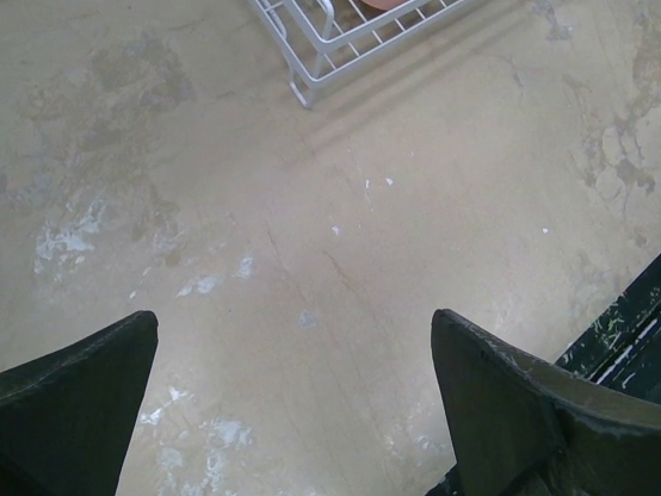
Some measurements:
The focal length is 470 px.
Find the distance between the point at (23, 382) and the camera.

About 3.4 inches.

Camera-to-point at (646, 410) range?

2.8 inches, roughly.

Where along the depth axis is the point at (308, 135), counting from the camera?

17.2 inches or so.

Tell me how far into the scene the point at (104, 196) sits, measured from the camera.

Maybe 15.5 inches.

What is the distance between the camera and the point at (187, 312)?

It's about 15.3 inches away.

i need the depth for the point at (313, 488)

15.0 inches from the camera.

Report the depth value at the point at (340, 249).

About 16.6 inches from the camera.

